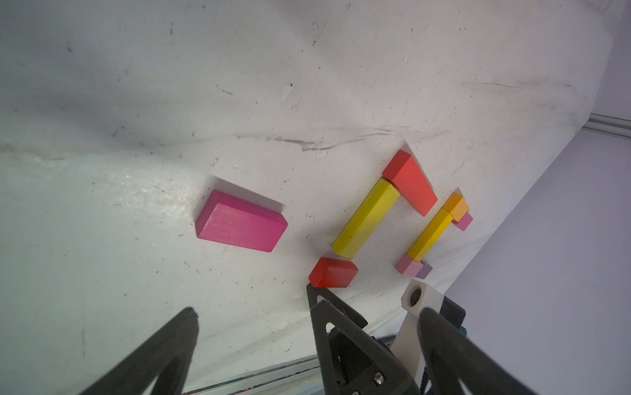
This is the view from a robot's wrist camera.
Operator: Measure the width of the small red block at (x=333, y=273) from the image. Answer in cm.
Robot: The small red block at (x=333, y=273): about 3.4 centimetres.
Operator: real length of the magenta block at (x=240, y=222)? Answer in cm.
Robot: around 6.1 centimetres
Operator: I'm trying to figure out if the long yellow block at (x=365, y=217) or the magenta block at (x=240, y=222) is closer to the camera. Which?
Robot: The magenta block is the nearer one.
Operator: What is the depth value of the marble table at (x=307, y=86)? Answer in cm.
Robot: It's roughly 14.7 centimetres from the lens.
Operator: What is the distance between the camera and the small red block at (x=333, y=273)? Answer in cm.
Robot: 25.0 centimetres or so.
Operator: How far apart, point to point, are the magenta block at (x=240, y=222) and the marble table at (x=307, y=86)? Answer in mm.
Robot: Just about 96 millimetres.
